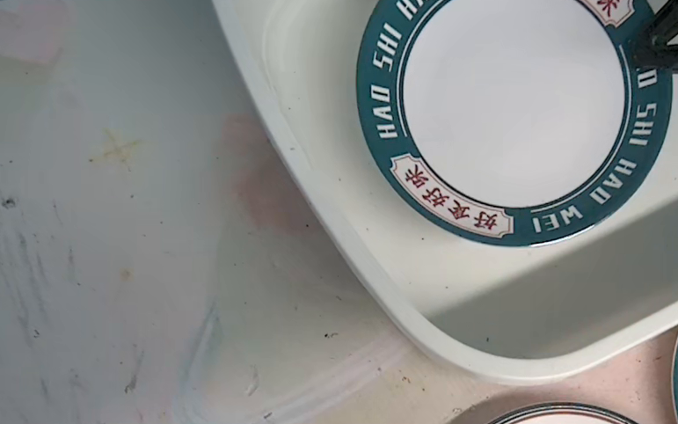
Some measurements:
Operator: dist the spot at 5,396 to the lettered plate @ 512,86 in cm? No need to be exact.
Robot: 31 cm
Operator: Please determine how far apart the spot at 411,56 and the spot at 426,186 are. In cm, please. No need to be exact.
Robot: 8 cm
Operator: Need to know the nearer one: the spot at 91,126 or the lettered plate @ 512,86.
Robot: the lettered plate @ 512,86
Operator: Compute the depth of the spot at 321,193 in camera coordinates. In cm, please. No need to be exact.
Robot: 29 cm
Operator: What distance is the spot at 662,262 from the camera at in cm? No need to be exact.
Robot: 35 cm
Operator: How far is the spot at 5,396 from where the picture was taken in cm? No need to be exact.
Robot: 35 cm
